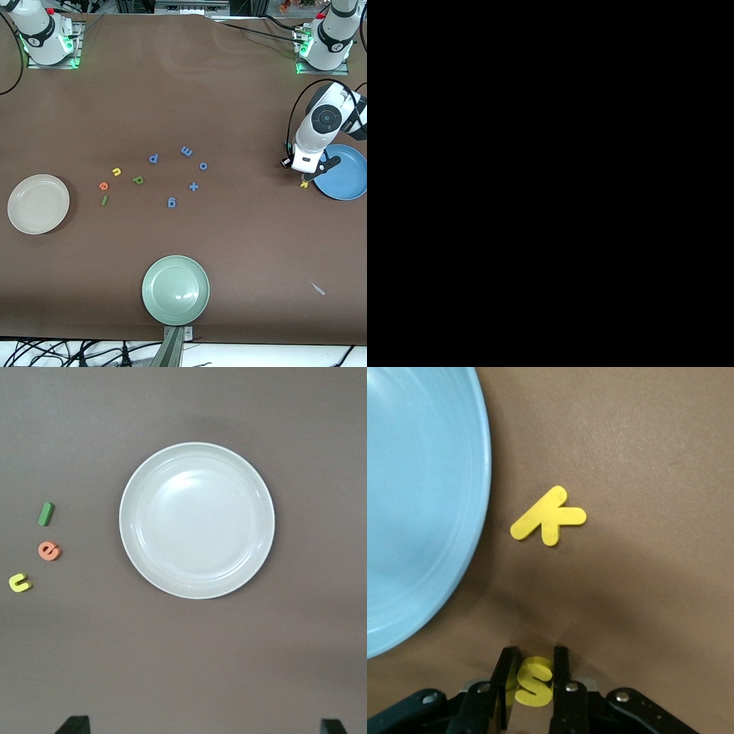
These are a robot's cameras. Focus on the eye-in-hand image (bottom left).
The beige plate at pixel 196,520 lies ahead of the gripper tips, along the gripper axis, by 36.8 centimeters.
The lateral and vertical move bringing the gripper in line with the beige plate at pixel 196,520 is 3.5 centimeters to the left and 10.3 centimeters up.
